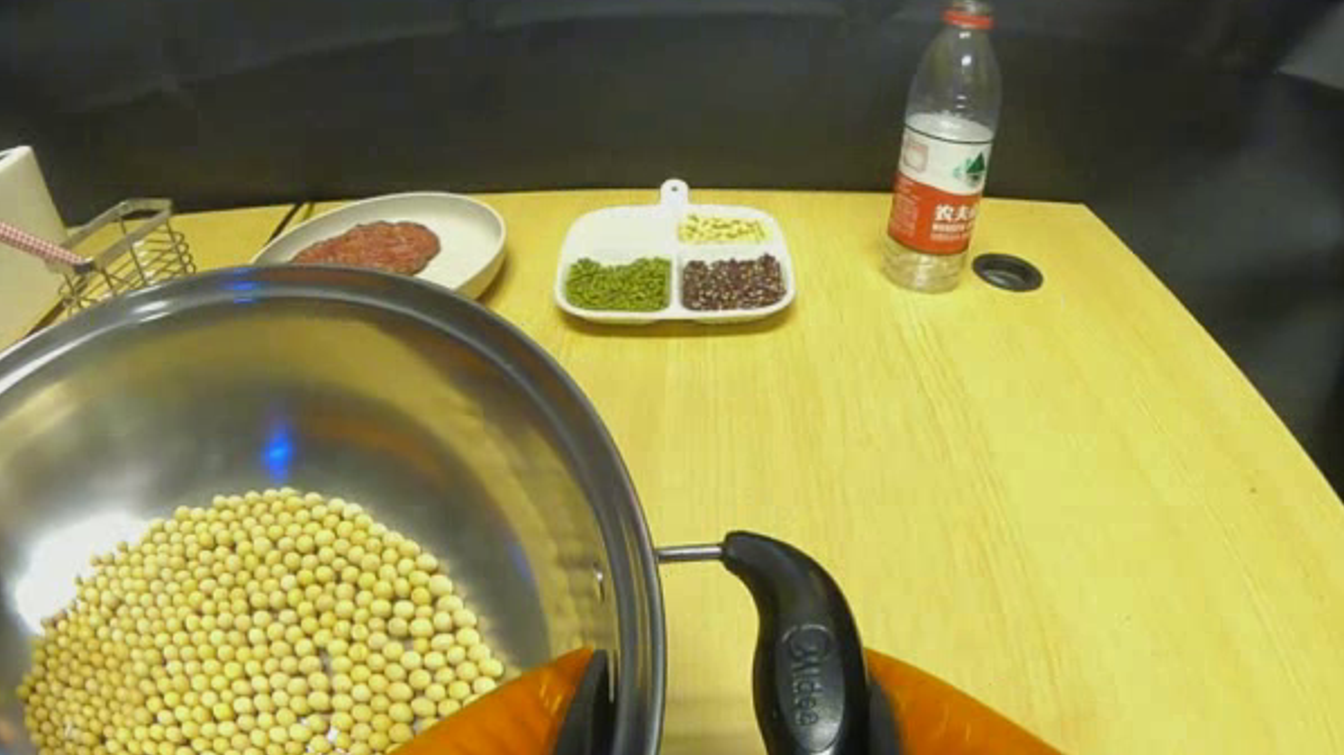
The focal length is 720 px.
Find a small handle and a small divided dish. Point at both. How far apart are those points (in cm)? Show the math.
Small handle: pixel (805, 655), depth: about 12.1 cm
Small divided dish: pixel (625, 234), depth: about 53.2 cm
Difference in the image plane: about 18.7 cm
Depth difference = 53.2 - 12.1 = 41.1 cm
Total distance = sqrt(difference in the image plane^2 + depth difference^2) = sqrt(18.7^2 + 41.1^2) = 45.2 cm
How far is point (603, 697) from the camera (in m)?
0.12
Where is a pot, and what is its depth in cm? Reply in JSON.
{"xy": [327, 380], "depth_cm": 22.0}
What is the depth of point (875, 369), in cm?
42.8
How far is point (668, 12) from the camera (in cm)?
52.9
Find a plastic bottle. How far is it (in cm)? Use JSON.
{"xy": [956, 88], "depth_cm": 41.2}
